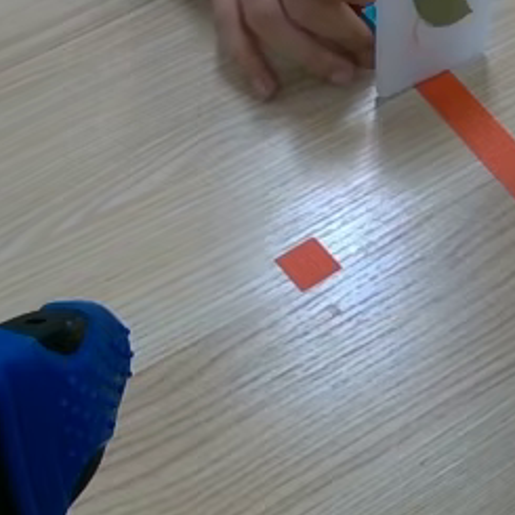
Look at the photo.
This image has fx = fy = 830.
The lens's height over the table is 29.7 cm.
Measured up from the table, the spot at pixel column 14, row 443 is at 20.7 cm.
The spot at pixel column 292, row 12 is 3.8 cm above the table.
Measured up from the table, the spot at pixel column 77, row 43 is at 0.0 cm.
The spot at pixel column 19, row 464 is 20.4 cm above the table.
